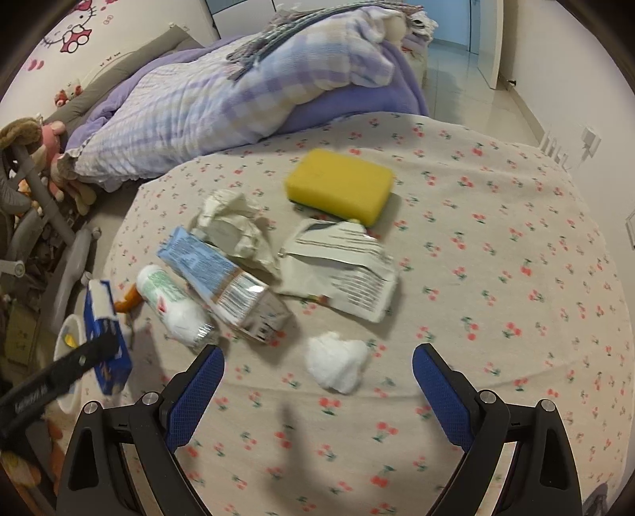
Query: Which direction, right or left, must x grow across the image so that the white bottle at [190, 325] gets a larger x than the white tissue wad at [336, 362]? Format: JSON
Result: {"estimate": "left"}
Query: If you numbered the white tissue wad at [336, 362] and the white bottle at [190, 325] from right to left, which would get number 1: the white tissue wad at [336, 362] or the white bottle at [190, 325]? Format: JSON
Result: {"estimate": "the white tissue wad"}
